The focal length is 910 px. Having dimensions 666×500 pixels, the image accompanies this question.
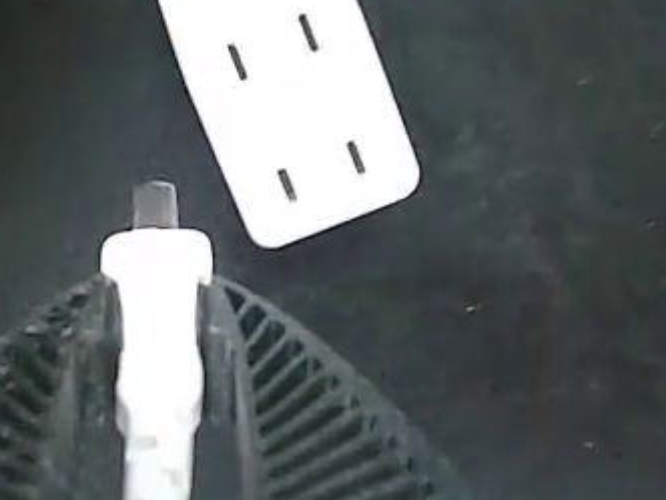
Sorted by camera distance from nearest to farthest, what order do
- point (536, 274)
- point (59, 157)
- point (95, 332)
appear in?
1. point (95, 332)
2. point (59, 157)
3. point (536, 274)

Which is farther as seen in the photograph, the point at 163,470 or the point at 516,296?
the point at 516,296

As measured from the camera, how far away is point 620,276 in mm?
183

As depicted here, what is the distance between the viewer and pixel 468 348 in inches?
7.19

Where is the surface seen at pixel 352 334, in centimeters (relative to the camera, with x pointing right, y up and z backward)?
(0.3, -1.6, -17.8)

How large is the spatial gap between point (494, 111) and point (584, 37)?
0.020m

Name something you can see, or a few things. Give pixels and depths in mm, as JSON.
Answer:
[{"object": "white outlet socket", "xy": [283, 81], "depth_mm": 150}, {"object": "white two-prong plug", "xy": [157, 358], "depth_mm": 120}]

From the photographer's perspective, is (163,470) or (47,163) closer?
(163,470)

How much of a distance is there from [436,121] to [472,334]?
4.3 centimetres

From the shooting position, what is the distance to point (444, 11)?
0.160 metres

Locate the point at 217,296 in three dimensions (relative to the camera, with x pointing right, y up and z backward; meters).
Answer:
(-0.016, -0.006, -0.124)

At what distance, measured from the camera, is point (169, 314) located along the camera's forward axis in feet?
0.398

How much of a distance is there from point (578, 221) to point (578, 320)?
2.0 cm

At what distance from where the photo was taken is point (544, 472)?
0.195m

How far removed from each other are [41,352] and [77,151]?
5.9 cm

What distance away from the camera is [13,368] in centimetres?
10.5

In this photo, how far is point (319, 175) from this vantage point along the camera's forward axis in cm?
15.6

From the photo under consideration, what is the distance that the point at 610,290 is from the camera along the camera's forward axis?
183 millimetres
